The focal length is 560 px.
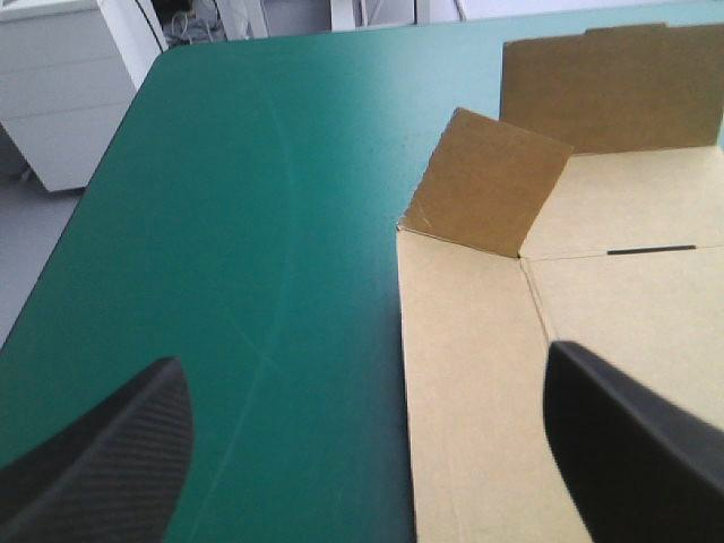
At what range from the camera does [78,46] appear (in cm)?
142.5

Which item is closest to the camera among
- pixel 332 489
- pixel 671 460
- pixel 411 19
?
pixel 671 460

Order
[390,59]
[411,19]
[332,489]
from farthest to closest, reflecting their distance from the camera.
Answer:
[411,19]
[390,59]
[332,489]

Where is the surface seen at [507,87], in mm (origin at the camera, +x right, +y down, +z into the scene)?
(112, -117, 421)

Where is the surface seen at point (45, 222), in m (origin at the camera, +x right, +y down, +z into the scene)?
(-0.967, -0.067, 1.754)

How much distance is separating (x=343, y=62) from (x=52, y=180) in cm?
145.2

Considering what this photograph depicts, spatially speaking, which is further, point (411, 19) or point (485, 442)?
point (411, 19)

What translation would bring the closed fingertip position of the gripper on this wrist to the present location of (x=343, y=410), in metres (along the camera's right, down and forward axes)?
(-0.010, 0.070, 0.221)

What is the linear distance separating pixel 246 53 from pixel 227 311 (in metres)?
0.372

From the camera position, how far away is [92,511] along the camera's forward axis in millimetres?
80

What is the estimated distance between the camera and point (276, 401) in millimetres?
350

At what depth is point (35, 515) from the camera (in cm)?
6.7

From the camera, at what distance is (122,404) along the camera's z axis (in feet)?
0.311

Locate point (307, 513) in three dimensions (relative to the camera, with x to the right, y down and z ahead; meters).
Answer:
(-0.027, 0.145, 0.304)

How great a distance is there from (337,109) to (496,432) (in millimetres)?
356

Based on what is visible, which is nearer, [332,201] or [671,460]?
[671,460]

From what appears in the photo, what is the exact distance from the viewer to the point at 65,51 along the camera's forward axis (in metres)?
1.429

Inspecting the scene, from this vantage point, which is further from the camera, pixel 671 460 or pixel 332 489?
pixel 332 489

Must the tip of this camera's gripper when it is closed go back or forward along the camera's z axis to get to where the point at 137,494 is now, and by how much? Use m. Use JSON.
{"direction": "back", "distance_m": 0.025}

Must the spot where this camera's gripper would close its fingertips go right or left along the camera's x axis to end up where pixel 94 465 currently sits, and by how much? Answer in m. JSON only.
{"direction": "left", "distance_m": 0.039}

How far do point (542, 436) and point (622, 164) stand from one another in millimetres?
251

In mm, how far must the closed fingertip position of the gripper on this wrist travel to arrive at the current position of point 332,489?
218

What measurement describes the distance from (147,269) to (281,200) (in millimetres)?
120

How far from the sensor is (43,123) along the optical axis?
1.584 meters

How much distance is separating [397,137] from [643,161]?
0.679 ft

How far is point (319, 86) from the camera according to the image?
591 millimetres

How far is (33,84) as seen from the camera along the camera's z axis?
148.8cm
